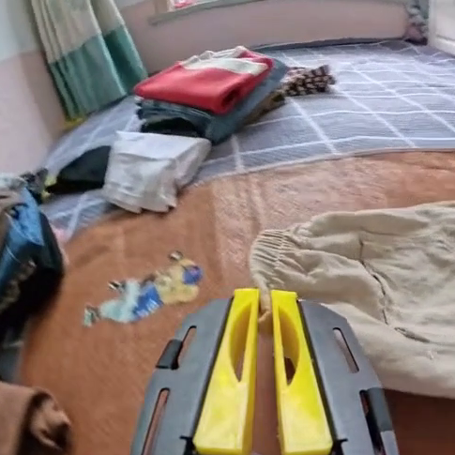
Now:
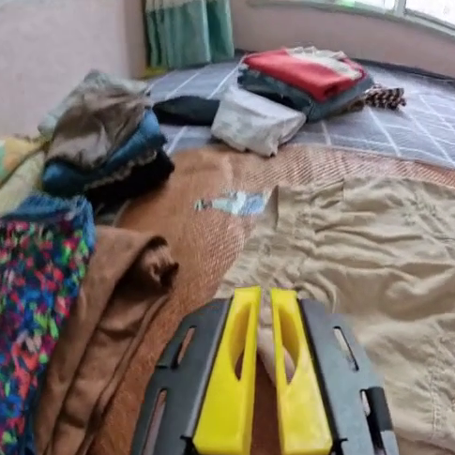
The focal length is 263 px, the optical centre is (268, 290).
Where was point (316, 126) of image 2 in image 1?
[226, 146]
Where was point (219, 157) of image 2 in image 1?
[113, 230]
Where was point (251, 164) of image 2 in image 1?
[147, 230]
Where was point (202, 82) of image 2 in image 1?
[114, 123]
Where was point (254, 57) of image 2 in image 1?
[145, 84]
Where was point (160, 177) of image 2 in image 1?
[52, 283]
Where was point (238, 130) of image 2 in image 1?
[128, 188]
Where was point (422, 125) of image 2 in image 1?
[360, 100]
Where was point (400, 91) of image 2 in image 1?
[325, 69]
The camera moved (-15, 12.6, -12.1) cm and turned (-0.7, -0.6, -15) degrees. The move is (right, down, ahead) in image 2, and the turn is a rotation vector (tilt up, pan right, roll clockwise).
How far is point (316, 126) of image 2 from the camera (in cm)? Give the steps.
Match in image 1: (226, 146)
Lens distortion: too large to triangulate
Depth by eye ≈ 71.4 cm
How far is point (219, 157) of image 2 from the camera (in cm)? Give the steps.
Match in image 1: (113, 230)
Lens distortion: too large to triangulate
Depth by eye ≈ 60.0 cm
